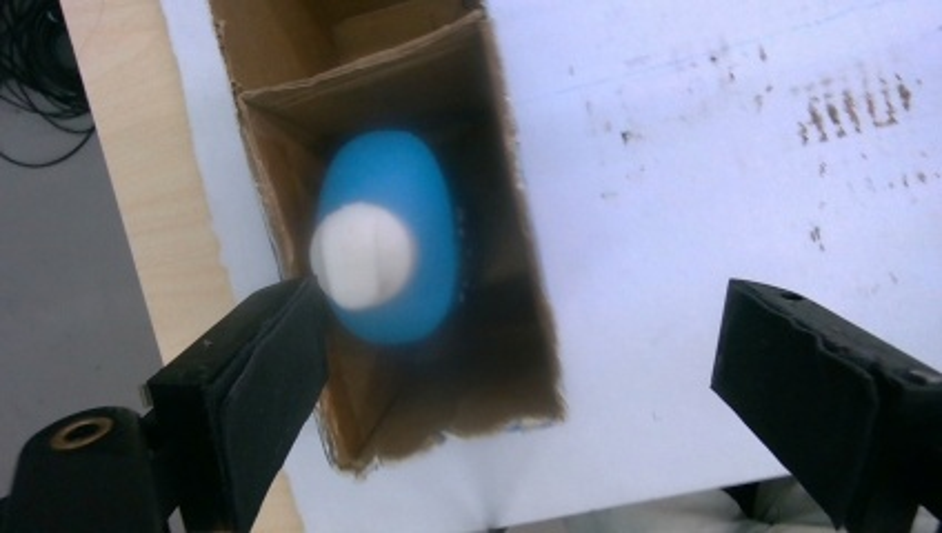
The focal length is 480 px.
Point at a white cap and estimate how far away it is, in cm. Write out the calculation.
Position in the image: (361, 243)
Edge pixels: (340, 208), (386, 300)
Size in pixels = √((386 - 340)² + (300 - 208)²) = 103 px
True size ≈ 3.1 cm
Distance = focal length × true size / size in pixels = 480 × 3.1 / 103 = 14.4 cm
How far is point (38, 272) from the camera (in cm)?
111.1
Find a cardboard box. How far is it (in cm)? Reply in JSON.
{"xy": [347, 67], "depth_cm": 17.4}
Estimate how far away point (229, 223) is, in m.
0.362
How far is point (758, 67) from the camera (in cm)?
31.8
